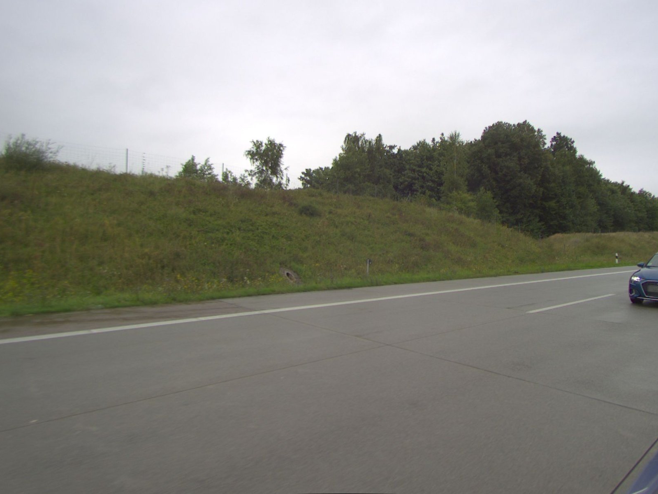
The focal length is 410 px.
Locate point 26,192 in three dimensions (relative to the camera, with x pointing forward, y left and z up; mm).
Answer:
(16837, 12028, 2091)

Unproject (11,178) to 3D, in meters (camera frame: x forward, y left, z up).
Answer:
(17.63, 13.23, 2.76)

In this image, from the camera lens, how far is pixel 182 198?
2086 cm

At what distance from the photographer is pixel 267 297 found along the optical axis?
11.8 m

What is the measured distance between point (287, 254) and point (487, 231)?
2189 cm

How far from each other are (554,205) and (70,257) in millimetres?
67964

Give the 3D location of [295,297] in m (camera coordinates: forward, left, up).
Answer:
(11.56, 0.94, -1.35)

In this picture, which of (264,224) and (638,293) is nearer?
(638,293)

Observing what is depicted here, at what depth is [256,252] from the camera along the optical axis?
18201 millimetres

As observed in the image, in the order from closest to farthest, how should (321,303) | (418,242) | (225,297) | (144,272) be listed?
(321,303), (225,297), (144,272), (418,242)

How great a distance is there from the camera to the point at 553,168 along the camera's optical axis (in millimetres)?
64500

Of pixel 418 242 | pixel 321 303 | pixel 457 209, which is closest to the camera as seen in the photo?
pixel 321 303

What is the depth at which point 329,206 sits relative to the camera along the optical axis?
92.0ft

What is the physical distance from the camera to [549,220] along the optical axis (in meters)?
66.0

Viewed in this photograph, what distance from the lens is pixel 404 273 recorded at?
17.9 m

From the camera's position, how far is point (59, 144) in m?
19.6

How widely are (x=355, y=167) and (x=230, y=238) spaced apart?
18035 mm

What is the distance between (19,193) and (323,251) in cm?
1266

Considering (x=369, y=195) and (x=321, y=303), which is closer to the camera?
(x=321, y=303)

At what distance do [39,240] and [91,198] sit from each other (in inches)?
227

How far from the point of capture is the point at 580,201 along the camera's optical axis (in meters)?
66.3

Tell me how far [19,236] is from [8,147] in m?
6.58

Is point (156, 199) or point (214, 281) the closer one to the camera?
point (214, 281)
